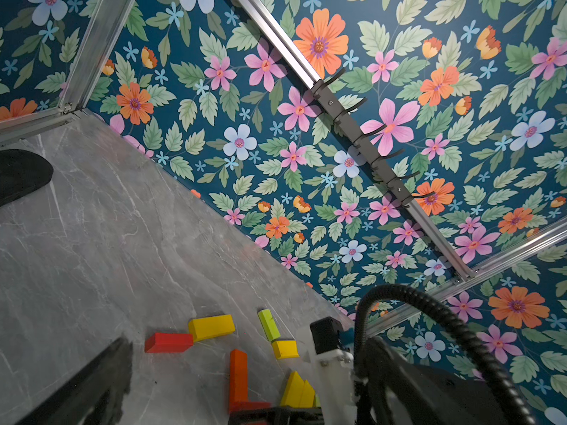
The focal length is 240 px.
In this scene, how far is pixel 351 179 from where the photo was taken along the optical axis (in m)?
0.696

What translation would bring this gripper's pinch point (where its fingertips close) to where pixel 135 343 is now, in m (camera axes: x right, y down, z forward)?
(-0.188, 0.116, 0.203)

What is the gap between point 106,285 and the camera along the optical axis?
0.308m

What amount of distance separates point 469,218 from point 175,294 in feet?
2.700

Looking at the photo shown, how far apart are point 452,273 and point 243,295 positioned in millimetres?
759

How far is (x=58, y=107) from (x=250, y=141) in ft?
1.455

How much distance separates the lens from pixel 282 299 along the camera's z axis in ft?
2.113

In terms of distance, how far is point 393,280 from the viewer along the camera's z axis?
0.904 m

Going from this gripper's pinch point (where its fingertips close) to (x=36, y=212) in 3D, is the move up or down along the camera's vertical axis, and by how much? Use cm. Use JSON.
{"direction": "up", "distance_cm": 5.1}

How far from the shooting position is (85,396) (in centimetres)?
5.9

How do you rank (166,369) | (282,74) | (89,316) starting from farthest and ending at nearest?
1. (282,74)
2. (166,369)
3. (89,316)

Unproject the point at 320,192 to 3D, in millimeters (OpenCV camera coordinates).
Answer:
(102, -52, 706)

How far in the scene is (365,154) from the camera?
0.615 m

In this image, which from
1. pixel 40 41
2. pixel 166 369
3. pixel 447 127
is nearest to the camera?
pixel 166 369

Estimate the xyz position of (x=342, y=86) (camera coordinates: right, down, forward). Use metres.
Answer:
(0.128, -0.266, 0.562)

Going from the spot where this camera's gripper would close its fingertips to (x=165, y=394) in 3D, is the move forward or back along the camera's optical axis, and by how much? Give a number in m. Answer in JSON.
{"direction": "forward", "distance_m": 0.198}

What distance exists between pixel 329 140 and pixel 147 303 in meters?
0.531

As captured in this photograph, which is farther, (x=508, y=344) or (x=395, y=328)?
(x=395, y=328)

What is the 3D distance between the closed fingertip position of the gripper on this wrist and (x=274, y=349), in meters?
0.466

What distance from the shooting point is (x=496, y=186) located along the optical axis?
0.721 meters

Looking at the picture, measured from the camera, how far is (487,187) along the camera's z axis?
0.721 meters

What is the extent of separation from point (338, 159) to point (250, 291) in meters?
0.394

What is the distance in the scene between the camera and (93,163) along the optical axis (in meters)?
0.416

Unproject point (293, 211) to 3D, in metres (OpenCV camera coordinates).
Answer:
(0.025, -0.002, 0.724)

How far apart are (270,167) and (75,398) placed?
0.616 m

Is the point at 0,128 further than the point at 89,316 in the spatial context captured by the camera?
Yes

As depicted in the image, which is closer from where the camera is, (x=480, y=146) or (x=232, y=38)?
(x=232, y=38)
